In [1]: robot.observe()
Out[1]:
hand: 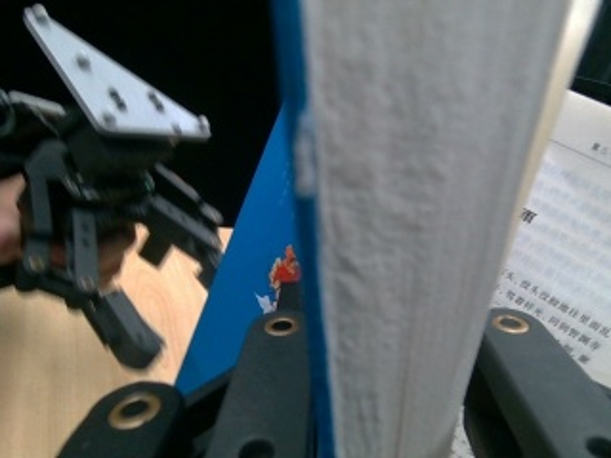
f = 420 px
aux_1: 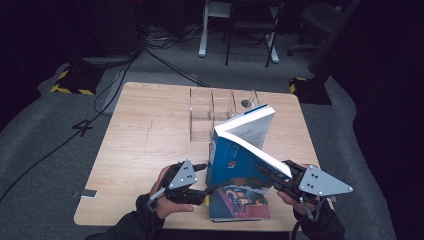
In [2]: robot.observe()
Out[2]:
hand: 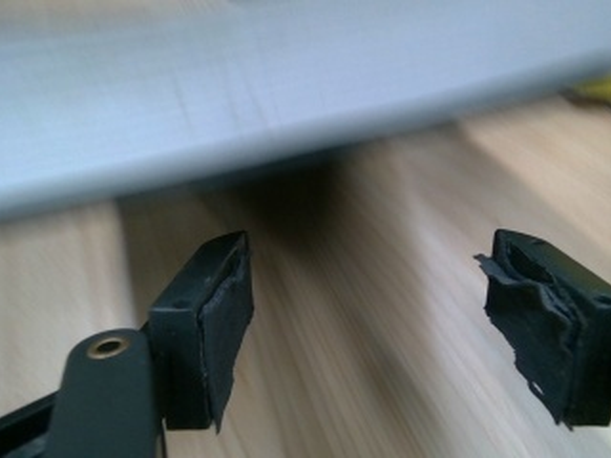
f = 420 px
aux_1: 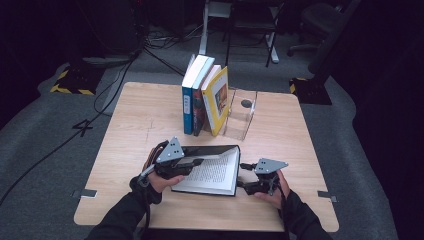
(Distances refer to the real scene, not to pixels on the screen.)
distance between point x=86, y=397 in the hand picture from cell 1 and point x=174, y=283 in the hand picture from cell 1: 17.1 centimetres
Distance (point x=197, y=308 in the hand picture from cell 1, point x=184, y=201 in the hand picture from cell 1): 20.3 centimetres
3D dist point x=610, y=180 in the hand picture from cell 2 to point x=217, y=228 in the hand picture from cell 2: 17.1 centimetres
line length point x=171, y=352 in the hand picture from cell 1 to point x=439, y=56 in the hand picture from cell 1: 39.6 centimetres
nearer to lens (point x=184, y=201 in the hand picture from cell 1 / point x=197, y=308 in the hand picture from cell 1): Point x=184, y=201 in the hand picture from cell 1
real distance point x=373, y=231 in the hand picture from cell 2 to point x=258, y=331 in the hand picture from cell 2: 5.8 centimetres
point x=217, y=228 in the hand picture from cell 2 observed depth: 16.6 centimetres
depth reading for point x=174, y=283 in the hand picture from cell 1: 48.1 centimetres
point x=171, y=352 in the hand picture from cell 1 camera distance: 38.8 centimetres
